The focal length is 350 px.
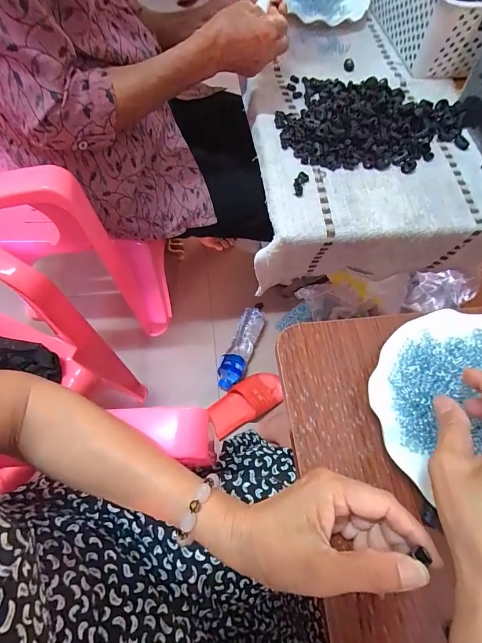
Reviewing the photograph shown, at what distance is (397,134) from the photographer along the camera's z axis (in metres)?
0.496

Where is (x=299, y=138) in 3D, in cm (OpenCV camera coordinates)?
(8.2, -25.8, 49.1)

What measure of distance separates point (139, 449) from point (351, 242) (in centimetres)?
34.8

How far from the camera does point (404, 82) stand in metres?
0.572

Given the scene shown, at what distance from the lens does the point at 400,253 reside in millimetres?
505

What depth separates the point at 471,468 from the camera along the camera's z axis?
0.725ft

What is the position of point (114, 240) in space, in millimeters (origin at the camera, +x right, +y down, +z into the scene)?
(-225, -145, 620)

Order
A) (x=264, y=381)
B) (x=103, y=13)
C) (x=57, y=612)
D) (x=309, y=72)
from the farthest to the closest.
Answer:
1. (x=264, y=381)
2. (x=309, y=72)
3. (x=103, y=13)
4. (x=57, y=612)

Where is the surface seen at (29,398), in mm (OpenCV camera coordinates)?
(-179, 64, 297)

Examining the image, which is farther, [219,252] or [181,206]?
[219,252]

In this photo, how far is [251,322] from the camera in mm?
875

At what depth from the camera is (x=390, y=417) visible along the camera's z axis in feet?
1.009

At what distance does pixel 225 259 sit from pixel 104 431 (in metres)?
0.773

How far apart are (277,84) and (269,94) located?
0.081 ft

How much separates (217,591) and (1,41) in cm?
60.3

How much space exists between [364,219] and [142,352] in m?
0.609

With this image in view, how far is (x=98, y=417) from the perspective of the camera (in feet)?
0.994

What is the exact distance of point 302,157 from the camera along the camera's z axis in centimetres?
48.5

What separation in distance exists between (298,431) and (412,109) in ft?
1.599

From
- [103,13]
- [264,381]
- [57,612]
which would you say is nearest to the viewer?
[57,612]

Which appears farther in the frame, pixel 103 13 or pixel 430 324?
pixel 103 13

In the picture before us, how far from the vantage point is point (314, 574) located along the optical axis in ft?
0.719

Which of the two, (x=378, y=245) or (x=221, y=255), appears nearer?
(x=378, y=245)
